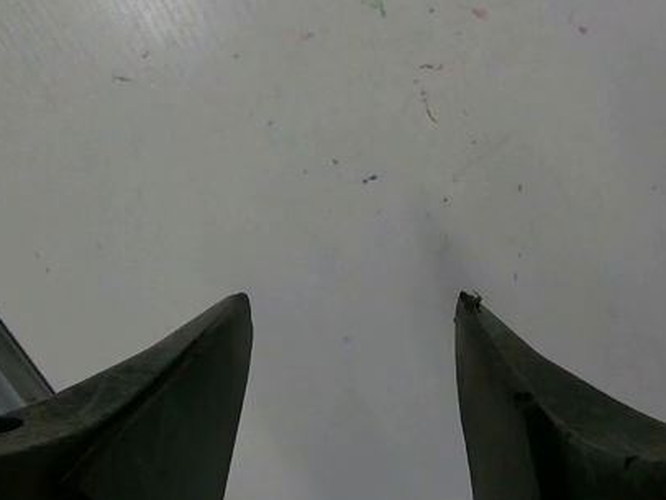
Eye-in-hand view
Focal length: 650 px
Operator: 0.41 m: is the white table @ (492, 38) farther than that from the camera?
Robot: no
Operator: Measure the straight-line distance from the white table @ (492, 38) to the surface at (128, 33). I need it in m.
Robot: 0.144
Operator: From the camera's point of view, is the surface at (335, 35) or the surface at (594, 413) farther away?
Robot: surface at (335, 35)
